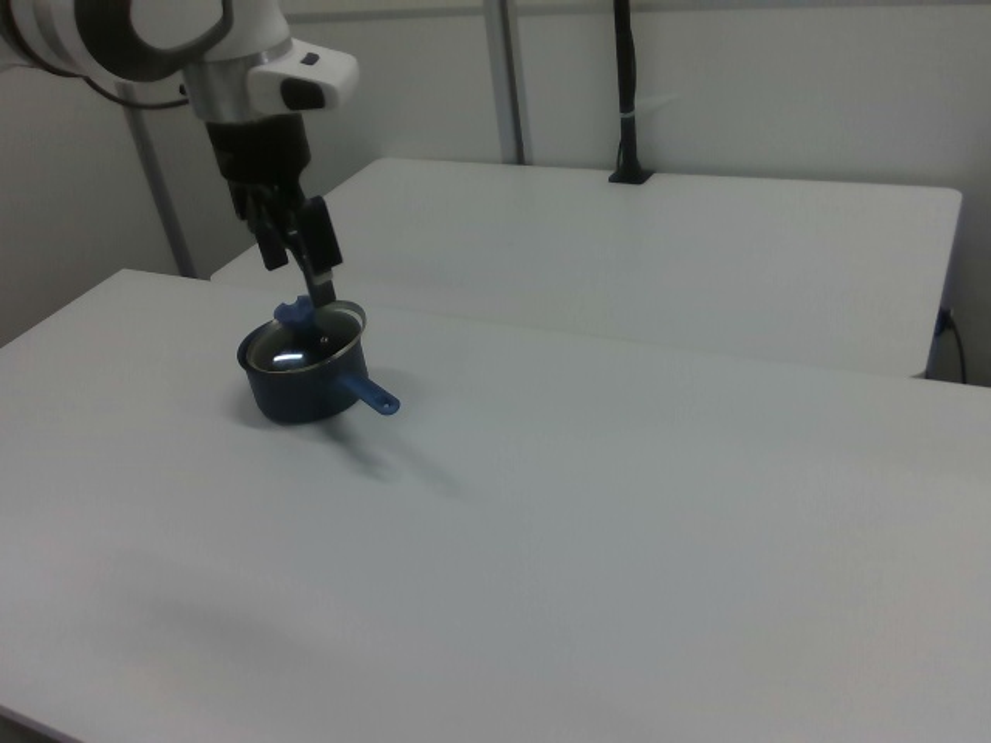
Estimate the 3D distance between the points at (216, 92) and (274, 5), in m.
0.08
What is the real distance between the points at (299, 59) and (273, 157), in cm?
7.8
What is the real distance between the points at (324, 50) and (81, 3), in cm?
19.9
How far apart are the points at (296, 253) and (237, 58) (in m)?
0.16
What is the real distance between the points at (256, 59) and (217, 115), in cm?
5.3
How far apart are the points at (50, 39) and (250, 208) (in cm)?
22.1
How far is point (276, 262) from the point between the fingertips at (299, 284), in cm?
4.4
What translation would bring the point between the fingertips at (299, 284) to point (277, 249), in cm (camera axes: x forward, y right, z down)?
2.1, -2.4, -3.4
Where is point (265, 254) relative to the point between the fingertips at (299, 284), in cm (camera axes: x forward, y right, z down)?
1.5, -3.5, -2.8
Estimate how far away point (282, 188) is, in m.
0.76
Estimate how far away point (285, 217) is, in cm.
77.2
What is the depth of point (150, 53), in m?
0.61
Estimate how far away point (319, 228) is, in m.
0.76
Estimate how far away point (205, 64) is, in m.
0.69
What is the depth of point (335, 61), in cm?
72.2
